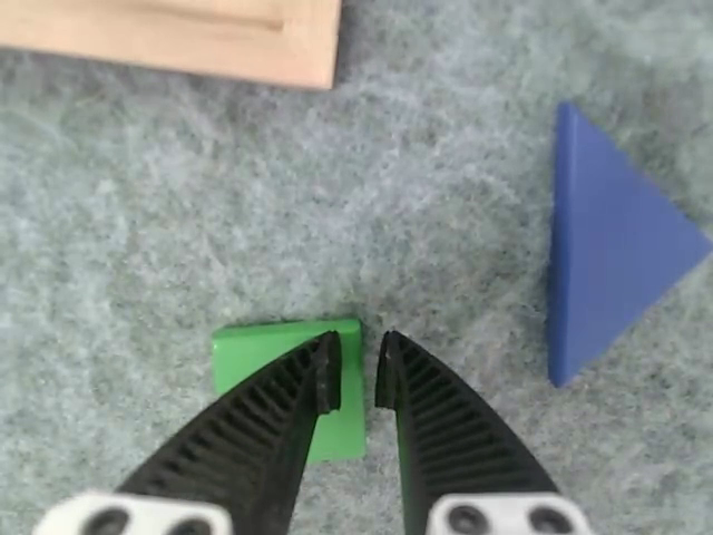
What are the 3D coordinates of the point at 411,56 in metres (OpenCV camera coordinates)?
(0.009, -0.046, 0.109)

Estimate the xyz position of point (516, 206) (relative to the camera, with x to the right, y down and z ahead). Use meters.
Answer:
(0.036, -0.015, 0.120)

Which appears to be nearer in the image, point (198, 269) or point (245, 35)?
point (245, 35)

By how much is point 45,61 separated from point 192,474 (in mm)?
90

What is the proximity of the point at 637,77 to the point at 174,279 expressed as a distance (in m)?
0.12

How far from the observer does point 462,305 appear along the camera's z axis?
0.13 meters

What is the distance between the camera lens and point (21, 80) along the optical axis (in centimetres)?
10.7

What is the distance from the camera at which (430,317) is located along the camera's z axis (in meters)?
0.13

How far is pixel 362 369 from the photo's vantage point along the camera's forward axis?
0.13 meters

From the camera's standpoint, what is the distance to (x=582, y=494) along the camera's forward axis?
0.15m

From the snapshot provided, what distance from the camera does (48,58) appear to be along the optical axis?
10.6 cm

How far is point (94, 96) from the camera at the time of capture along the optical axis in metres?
0.11

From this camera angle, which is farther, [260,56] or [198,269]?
[198,269]

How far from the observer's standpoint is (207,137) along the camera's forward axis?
112 millimetres

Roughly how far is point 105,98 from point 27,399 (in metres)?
0.08

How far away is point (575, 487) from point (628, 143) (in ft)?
0.32

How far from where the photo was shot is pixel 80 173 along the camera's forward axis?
0.11m

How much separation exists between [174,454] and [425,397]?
4.7 cm

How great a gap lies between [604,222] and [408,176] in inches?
1.77

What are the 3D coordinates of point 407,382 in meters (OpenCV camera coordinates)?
(0.008, 0.024, 0.105)
